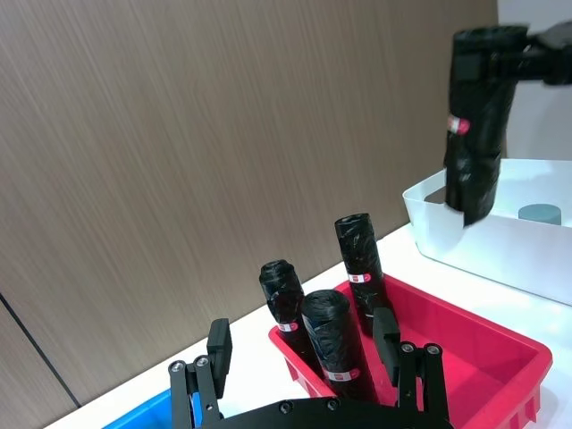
**Question:** Now determine: point (339, 257) or the white box at (488, 242), which is farther from the camera?
**Answer:** point (339, 257)

**Question:** In this picture, how far from the camera is point (512, 34)? I need it in centimeters. Digits only.
**Answer:** 24.3

**Question:** What depth does the camera see point (233, 81) at? I need it in centimeters. Digits only.
**Answer:** 53.5

**Question:** What's the depth of point (486, 364) in this frame? I need it in centimeters. Digits only.
**Answer:** 36.6

**Question:** What is the depth value of point (337, 305)? I need it in centimeters. Digits only.
**Answer:** 30.0

